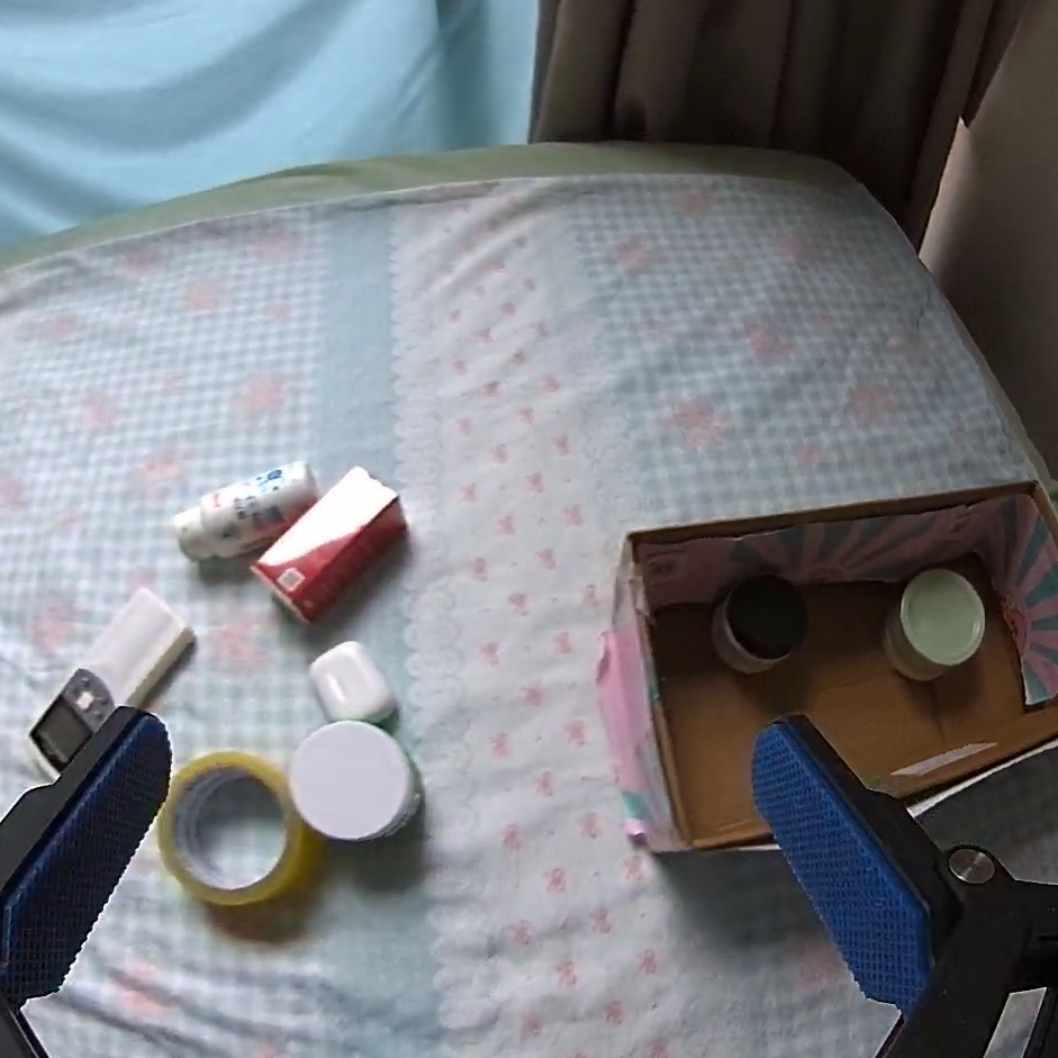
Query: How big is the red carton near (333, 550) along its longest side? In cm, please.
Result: 10.6 cm
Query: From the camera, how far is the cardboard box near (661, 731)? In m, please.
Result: 0.321 m
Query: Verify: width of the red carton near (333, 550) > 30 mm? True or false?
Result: true
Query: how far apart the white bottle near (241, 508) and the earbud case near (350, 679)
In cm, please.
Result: 14.3 cm
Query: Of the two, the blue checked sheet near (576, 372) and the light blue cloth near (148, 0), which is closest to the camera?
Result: the blue checked sheet
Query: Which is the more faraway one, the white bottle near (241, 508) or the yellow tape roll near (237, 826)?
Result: the white bottle
